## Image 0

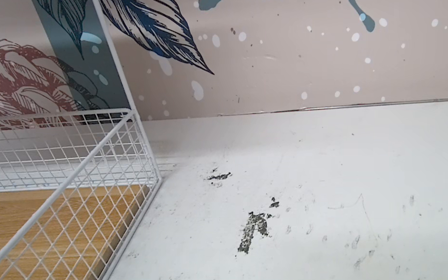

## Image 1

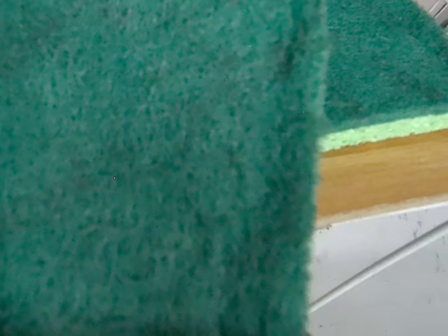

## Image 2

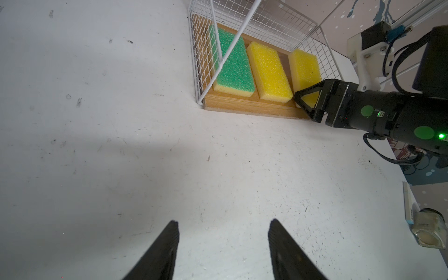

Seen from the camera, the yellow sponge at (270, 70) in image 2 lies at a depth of 12in.
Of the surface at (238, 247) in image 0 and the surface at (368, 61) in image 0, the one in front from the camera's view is the surface at (238, 247) in image 0.
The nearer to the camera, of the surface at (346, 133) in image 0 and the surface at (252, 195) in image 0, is the surface at (252, 195) in image 0.
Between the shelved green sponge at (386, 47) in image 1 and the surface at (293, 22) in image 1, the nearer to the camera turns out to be the surface at (293, 22) in image 1.
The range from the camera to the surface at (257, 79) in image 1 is 3in.
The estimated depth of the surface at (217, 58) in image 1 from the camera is 3in.
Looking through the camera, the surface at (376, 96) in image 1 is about 6in away.
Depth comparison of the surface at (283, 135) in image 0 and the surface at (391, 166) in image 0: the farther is the surface at (283, 135) in image 0.
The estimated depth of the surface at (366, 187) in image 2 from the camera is 15in.
